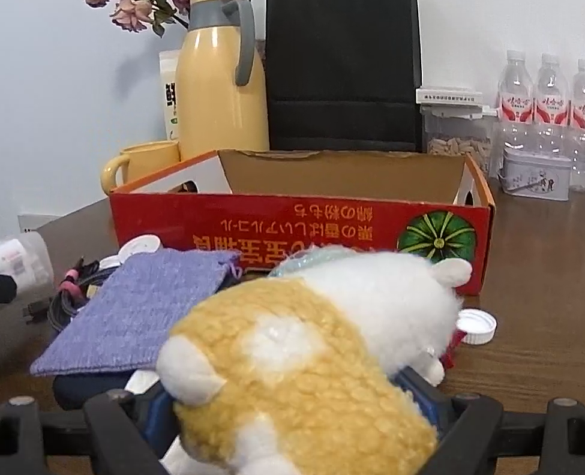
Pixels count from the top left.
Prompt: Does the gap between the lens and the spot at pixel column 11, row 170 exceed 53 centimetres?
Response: Yes.

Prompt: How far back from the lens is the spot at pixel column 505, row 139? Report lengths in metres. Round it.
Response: 0.66 metres.

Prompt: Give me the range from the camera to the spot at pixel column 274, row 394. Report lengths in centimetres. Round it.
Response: 9 centimetres.

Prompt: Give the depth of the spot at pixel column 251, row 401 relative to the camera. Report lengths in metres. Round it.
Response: 0.09 metres.

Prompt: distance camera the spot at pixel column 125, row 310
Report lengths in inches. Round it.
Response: 10 inches.

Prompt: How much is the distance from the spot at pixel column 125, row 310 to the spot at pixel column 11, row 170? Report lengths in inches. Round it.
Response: 51 inches.

